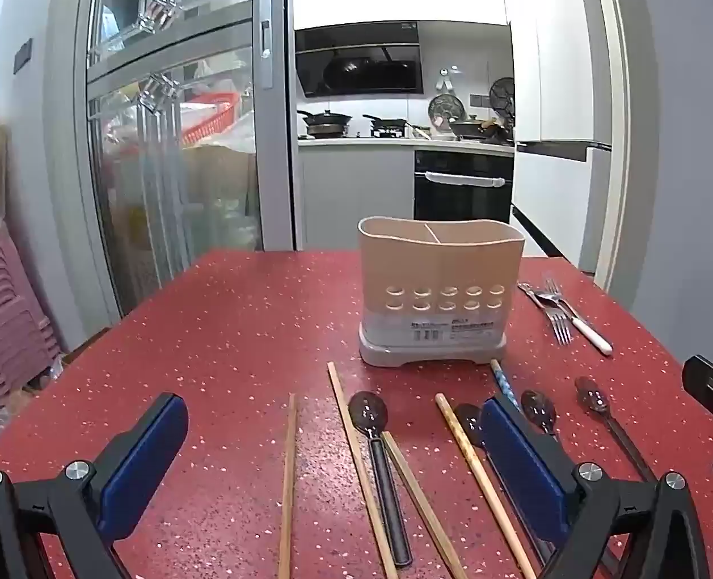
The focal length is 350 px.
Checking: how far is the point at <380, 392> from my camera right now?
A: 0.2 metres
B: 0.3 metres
B

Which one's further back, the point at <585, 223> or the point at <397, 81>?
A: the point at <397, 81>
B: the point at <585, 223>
A

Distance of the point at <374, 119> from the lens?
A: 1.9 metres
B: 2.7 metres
A

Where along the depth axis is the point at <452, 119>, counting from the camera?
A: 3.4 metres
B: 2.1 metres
B

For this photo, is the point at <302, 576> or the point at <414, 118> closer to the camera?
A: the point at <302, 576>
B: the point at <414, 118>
A

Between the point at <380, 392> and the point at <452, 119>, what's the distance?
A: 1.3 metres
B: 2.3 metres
B

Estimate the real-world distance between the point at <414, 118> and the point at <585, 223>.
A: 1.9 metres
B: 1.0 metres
A

